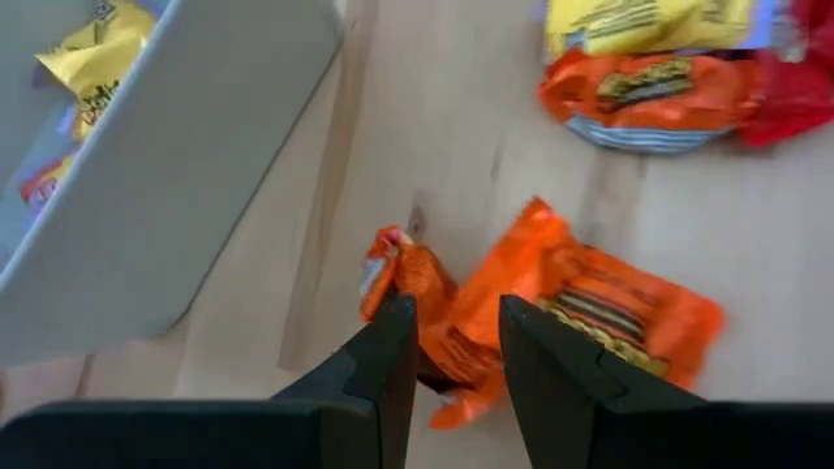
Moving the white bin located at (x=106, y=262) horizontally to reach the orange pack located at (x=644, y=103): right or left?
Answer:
right
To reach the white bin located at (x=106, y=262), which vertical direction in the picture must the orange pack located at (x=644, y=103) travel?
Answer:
down
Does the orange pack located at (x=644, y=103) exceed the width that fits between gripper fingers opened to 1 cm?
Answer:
yes
